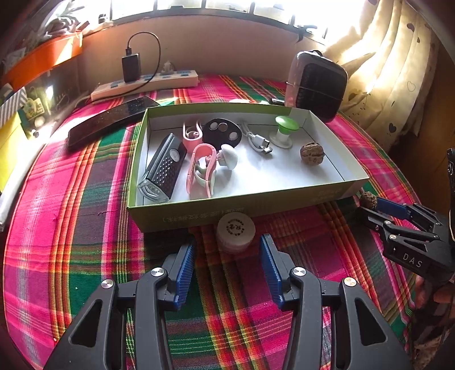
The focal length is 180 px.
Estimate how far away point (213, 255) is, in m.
0.122
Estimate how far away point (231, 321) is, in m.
0.094
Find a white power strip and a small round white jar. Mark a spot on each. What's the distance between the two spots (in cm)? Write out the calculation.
White power strip: at (144, 84), depth ≈ 28.7 cm
Small round white jar: at (235, 232), depth ≈ 11.6 cm
Gap across the image ≈ 31.2 cm
Depth gap = 28.7 − 11.6 = 17.1 cm
Distance = √(gap across the image² + depth gap²) = √(31.2² + 17.1²) = 35.6 cm
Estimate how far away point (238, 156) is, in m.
0.189
